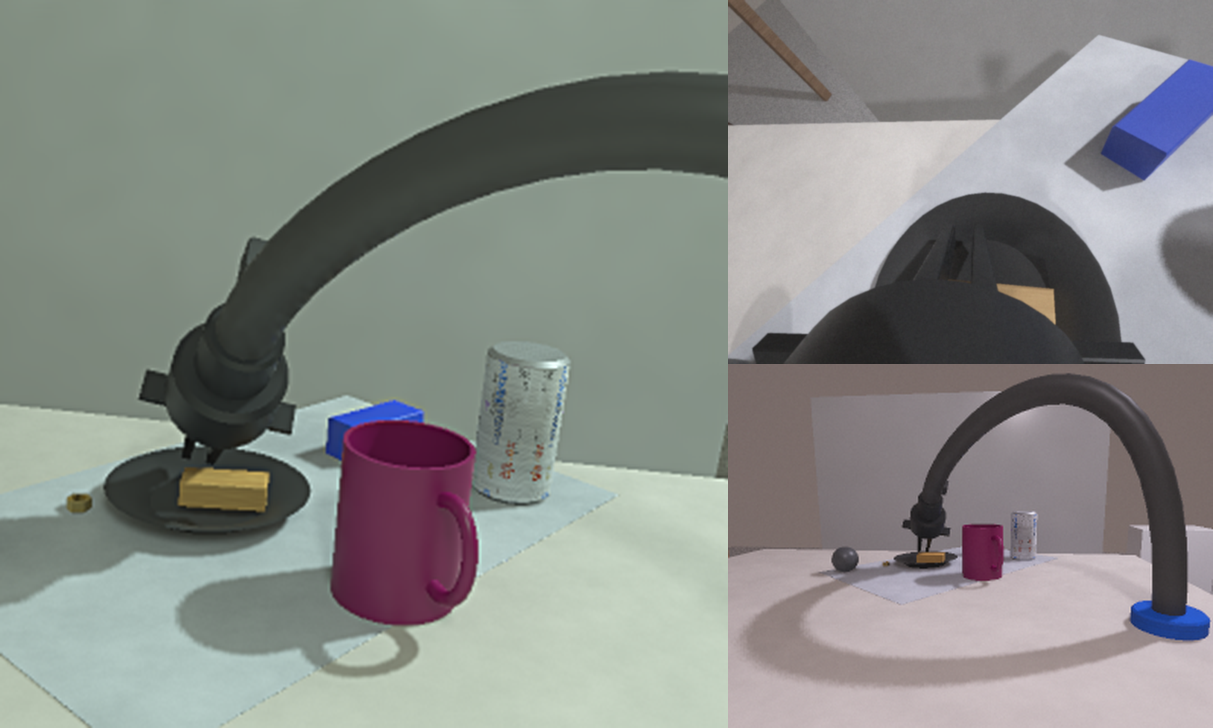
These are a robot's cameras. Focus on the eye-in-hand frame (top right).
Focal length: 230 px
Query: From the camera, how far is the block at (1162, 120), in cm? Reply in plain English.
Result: The block at (1162, 120) lies at roughly 15.1 centimeters from the camera.
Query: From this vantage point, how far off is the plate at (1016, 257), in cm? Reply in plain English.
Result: The plate at (1016, 257) is at a depth of 16.1 centimeters.
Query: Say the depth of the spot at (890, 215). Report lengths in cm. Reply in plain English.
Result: The spot at (890, 215) lies at roughly 20.8 centimeters from the camera.
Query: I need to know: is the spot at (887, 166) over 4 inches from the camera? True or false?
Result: True
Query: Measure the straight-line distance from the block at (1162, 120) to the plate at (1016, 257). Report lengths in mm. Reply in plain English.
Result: The distance separating the block at (1162, 120) and the plate at (1016, 257) is roughly 135 millimeters.
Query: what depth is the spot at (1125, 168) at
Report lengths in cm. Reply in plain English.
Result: In this image, the depth of the spot at (1125, 168) is roughly 17.6 centimeters.
